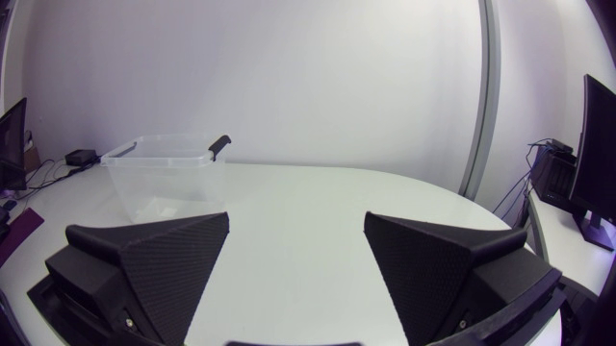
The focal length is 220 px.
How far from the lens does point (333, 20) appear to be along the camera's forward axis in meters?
0.618

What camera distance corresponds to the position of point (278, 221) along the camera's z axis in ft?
1.575

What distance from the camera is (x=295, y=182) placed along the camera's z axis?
2.204 feet

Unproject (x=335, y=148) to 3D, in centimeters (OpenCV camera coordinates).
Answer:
(13.0, -4.9, 78.3)

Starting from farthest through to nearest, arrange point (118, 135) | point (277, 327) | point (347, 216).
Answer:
point (118, 135)
point (347, 216)
point (277, 327)

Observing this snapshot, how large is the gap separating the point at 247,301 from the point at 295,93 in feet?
2.066

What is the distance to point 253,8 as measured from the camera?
606 mm

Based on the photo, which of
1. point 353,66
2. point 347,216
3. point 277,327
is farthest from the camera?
point 353,66

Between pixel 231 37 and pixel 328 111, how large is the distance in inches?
17.12

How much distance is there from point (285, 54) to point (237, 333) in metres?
0.746

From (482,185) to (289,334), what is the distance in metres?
1.085

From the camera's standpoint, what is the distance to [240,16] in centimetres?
61.9

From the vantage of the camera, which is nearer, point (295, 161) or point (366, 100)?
point (366, 100)

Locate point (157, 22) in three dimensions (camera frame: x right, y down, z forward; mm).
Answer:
(-573, -563, 609)

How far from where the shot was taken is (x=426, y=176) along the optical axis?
808 mm

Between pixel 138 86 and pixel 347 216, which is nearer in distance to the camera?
pixel 347 216

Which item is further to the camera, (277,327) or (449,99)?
(449,99)

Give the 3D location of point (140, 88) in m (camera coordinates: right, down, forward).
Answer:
(-0.680, -0.312, 0.715)

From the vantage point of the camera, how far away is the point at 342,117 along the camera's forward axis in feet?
2.435

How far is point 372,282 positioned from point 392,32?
751 mm

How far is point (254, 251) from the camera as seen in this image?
15.14 inches

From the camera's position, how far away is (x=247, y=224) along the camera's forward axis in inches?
18.22

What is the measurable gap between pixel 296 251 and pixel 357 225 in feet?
0.514
